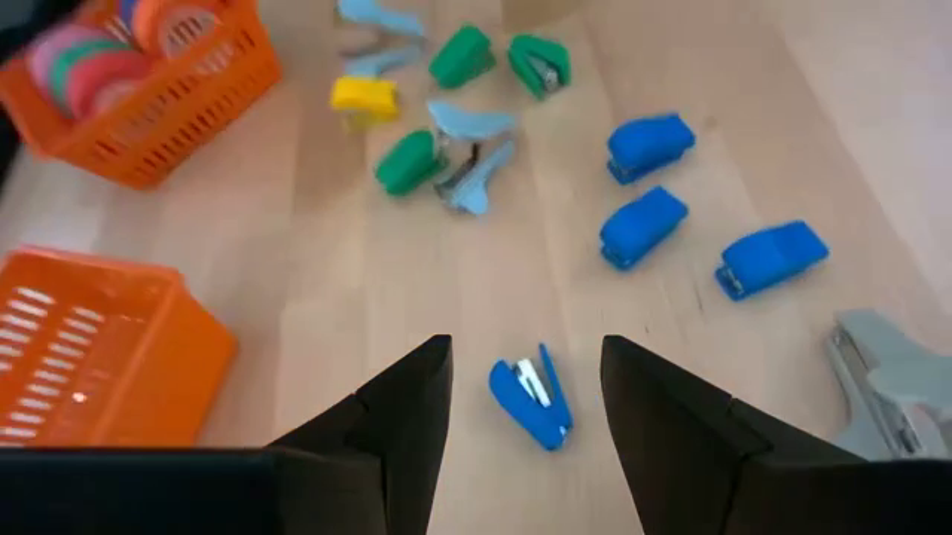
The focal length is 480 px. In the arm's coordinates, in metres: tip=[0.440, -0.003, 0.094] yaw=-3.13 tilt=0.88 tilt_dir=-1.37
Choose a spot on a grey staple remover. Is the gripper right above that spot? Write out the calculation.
Grey staple remover: at (885, 393)
Spot straight below the gripper: (558, 427)
Error right in the picture ≈ 0.099 m
Error up in the picture ≈ 0.001 m
Picture right, in the arm's axes = (cos(yaw), sin(yaw)) = (cos(-3.13), sin(-3.13)) = (-1.000, -0.012)
Picture up, in the arm's axes = (-sin(yaw), cos(yaw)) = (0.012, -1.000)
Move = error right * picture right + error up * picture up = 0.099 * (-1.000, -0.012) + 0.001 * (0.012, -1.000) = (-0.099, -0.002) m
New position = tip + move = (0.440, -0.003) + (-0.099, -0.002) = (0.341, -0.005) m
Distance to move = sqrt((-0.099)^2 + (-0.002)^2) = 0.099 m
Lined up (within 0.02 m)? 0.099 >= 0.02, so no
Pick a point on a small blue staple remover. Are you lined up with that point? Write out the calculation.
Small blue staple remover: at (531, 401)
Spot straight below the gripper: (558, 427)
Error right in the picture ≈ -0.010 m
Error up in the picture ≈ 0.010 m
Picture right, in the arm's axes = (cos(yaw), sin(yaw)) = (cos(-3.13), sin(-3.13)) = (-1.000, -0.012)
Picture up, in the arm's axes = (-sin(yaw), cos(yaw)) = (0.012, -1.000)
Move = error right * picture right + error up * picture up = -0.010 * (-1.000, -0.012) + 0.010 * (0.012, -1.000) = (0.010, -0.010) m
New position = tip + move = (0.440, -0.003) + (0.010, -0.010) = (0.450, -0.013) m
Distance to move = sqrt(0.010^2 + (-0.010)^2) = 0.014 m
Lined up (within 0.02 m)? 0.014 < 0.02, so yes
